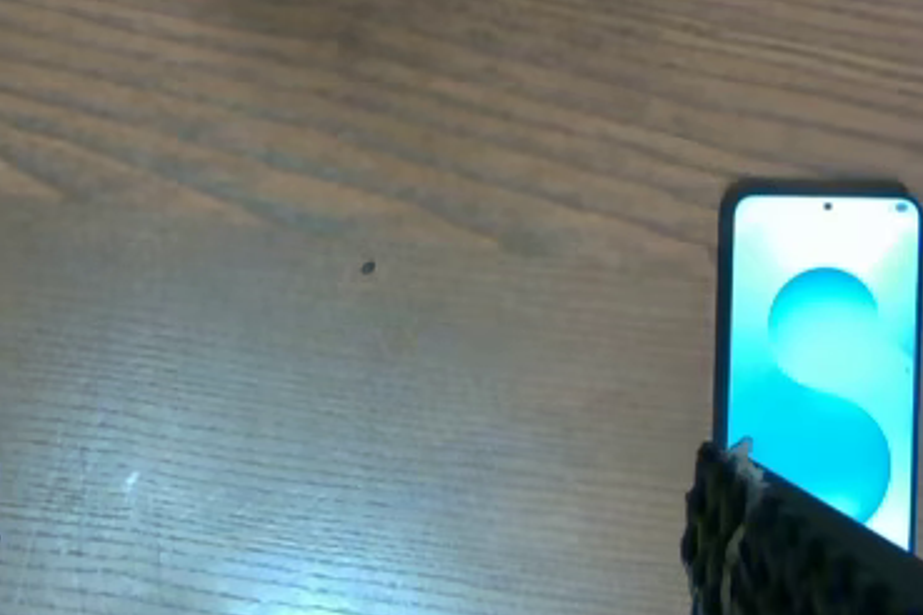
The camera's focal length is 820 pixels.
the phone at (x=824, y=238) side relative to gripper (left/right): Right.
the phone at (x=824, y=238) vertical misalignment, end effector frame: Down: 2.7 in.
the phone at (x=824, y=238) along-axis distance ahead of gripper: 7.7 in.
